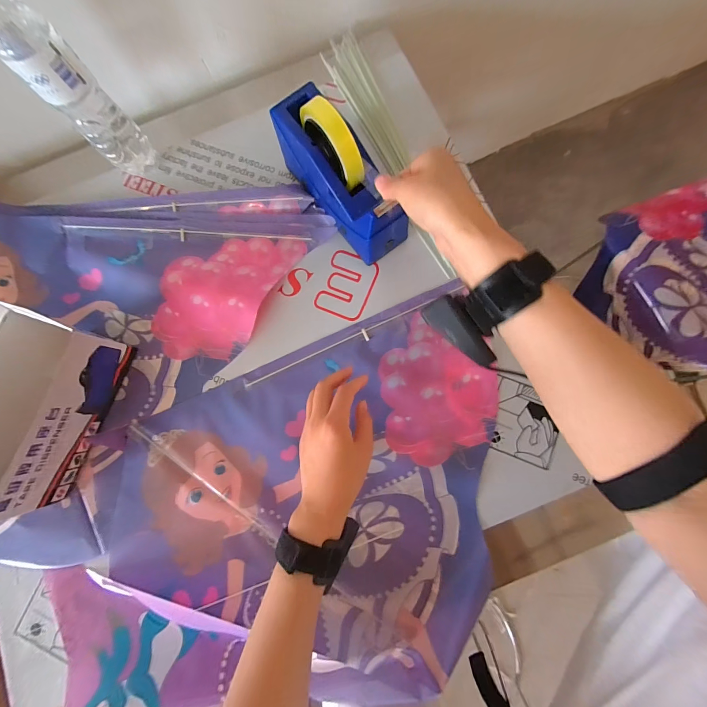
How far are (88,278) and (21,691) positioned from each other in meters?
0.513

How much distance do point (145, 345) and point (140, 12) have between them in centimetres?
43.5

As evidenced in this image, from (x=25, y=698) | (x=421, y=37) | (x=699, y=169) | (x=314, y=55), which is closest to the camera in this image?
(x=25, y=698)

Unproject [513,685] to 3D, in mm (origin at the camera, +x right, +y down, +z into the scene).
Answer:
(374, 774, 722)

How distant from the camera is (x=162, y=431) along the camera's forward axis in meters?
0.415

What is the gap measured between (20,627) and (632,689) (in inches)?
27.40

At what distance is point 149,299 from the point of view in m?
0.435

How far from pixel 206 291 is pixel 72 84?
0.848 feet

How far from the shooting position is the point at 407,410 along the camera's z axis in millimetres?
394

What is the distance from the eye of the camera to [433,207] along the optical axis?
239 mm

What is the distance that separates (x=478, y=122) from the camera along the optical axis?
0.942 m

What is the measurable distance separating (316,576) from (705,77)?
178.6 centimetres

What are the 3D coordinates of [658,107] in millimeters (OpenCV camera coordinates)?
(984, -795, 999)

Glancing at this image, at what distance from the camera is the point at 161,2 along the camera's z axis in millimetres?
407

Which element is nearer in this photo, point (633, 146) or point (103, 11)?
point (103, 11)

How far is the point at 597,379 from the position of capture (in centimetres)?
20.2

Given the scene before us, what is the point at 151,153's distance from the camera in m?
0.476

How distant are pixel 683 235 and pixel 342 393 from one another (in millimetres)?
552

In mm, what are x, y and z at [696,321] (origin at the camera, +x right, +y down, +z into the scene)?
(464, -44, 419)

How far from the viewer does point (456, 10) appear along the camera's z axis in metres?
0.763

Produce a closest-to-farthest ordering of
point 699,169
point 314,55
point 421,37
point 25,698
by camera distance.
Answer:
point 25,698, point 314,55, point 421,37, point 699,169

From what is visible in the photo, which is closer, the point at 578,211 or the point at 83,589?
the point at 83,589

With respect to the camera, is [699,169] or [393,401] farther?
[699,169]
